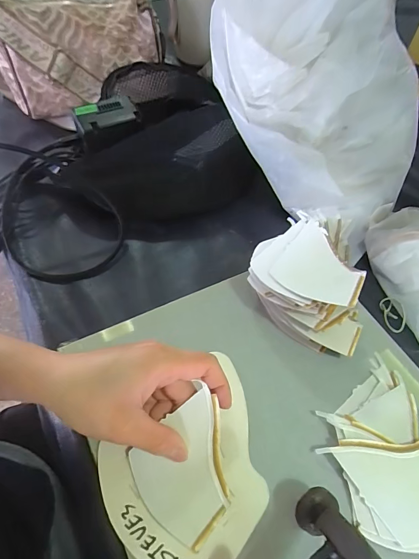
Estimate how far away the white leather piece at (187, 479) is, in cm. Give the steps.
Edge pixels: (195, 381), (195, 550)
Actual size ≈ 12.4 cm
Size in the image = 550 − 381 = 169 px
Focal length ≈ 330 px
Distance from the camera = focal length × actual size / size in the image = 330 × 12.4 / 169 = 24.2 cm
